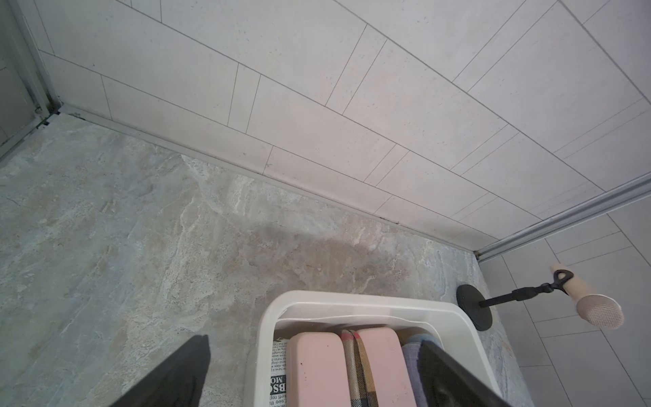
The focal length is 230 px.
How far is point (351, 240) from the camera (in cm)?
53.8
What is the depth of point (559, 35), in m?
0.324
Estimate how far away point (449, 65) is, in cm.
35.7
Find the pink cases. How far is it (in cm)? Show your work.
Pixel: (317, 366)
Edge pixels: (285, 369), (346, 369)
Size in the image = 346 − 285 = 61 px
True size ≈ 6.8 cm
Depth = focal length × true size ÷ size in the image = 230 × 6.8 ÷ 61 = 25.6 cm
